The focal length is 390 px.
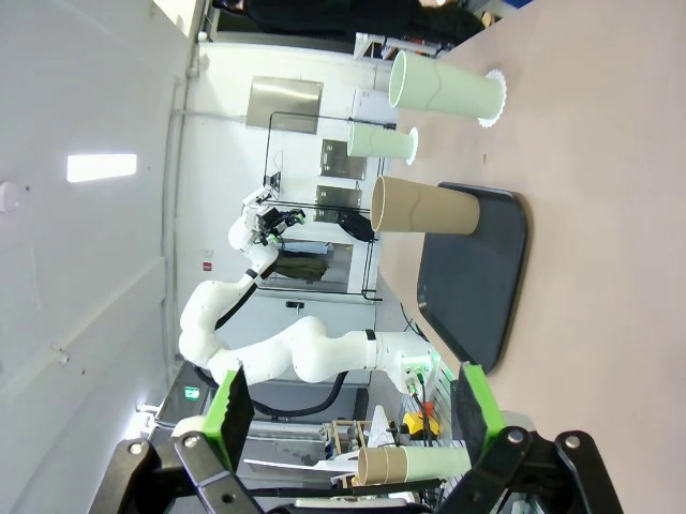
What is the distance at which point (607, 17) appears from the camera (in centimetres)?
27.5

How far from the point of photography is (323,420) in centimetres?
517.9

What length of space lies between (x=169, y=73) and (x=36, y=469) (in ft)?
12.076

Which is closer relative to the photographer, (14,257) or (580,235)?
(580,235)

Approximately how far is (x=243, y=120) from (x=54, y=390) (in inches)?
128.97

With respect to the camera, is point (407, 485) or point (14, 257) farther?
point (14, 257)

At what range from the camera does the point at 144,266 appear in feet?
11.699

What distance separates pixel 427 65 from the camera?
47.9cm

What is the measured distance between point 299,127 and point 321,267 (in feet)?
5.156

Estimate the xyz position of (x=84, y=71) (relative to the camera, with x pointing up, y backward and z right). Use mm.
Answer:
(1316, -1917, -1736)

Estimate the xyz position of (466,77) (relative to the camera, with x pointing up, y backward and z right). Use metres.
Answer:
(0.277, -0.496, 0.175)

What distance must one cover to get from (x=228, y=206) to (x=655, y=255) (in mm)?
4337

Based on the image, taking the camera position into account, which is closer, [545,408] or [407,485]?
[545,408]

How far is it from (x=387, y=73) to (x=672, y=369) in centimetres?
440.5

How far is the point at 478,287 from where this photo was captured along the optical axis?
56.5 cm

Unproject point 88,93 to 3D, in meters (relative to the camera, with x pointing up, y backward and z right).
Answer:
(1.205, -2.053, -1.764)

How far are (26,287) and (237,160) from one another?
280.0 cm

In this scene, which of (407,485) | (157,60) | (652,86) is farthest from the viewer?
(157,60)

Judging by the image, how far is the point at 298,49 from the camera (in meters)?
3.819

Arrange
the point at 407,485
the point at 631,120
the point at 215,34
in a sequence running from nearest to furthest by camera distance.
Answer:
1. the point at 631,120
2. the point at 407,485
3. the point at 215,34

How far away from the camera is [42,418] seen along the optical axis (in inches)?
68.90

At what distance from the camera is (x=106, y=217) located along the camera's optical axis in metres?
2.682

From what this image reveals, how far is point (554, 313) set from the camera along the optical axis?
0.385 metres
